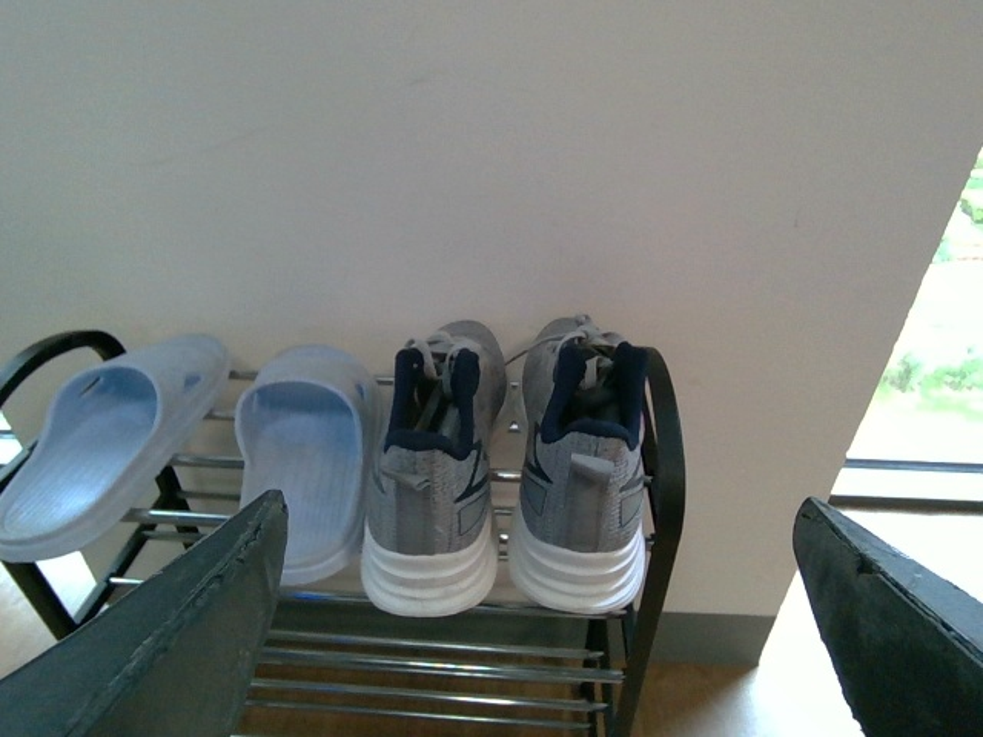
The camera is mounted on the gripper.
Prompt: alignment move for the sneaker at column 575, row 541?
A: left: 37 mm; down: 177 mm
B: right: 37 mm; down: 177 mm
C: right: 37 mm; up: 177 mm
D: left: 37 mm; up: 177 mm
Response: B

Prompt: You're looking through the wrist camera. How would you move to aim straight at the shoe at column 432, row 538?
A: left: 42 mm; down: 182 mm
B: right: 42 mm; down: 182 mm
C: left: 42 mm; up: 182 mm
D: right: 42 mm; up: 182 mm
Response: A

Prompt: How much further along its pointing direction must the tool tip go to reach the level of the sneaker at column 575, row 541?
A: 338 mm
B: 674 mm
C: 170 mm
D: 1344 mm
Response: C

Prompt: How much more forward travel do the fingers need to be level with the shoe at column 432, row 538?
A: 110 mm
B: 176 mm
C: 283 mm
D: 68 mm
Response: B

